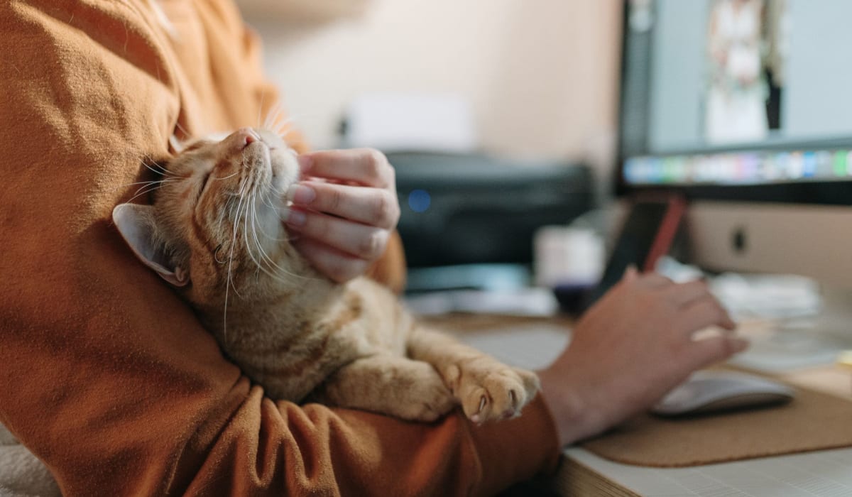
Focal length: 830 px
Judge whether the ginger cat lies more than 100 cm away from the camera. Return JSON.
Answer:
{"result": false}
Judge whether the white mouse lies more than 100 cm away from the camera. Return JSON.
Answer:
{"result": false}
Judge whether pixel [33, 124] lies more than 20 cm away from the camera. Return JSON.
Answer:
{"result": true}
